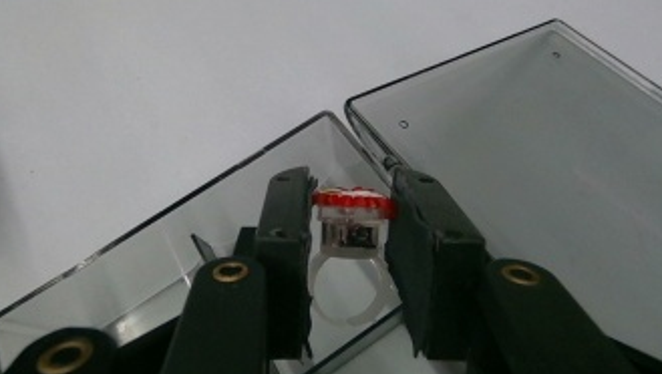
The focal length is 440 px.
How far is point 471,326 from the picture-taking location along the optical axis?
0.075m

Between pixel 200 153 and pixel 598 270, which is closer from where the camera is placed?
pixel 598 270

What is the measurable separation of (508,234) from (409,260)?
3.80 inches

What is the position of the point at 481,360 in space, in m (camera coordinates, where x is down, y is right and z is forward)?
(0.027, 0.023, 0.070)

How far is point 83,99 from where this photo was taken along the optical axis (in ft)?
0.725

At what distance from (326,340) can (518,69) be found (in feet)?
0.467

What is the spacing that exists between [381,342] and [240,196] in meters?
0.070

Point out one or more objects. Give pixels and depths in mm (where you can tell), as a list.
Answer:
- clear plastic ring (349, 232)
- box (182, 262): 164 mm

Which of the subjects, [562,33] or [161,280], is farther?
[562,33]

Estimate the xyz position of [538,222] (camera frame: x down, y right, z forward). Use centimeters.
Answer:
(1.3, 7.7, 16.8)

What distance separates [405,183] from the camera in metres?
0.094

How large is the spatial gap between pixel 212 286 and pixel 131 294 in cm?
11.3

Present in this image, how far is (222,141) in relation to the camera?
0.199 meters

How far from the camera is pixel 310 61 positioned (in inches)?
8.43

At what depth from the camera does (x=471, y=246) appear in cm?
7.2

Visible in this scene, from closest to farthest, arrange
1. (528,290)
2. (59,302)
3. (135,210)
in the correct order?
(528,290), (59,302), (135,210)

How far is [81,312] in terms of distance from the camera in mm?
149

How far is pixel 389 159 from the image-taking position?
0.119m
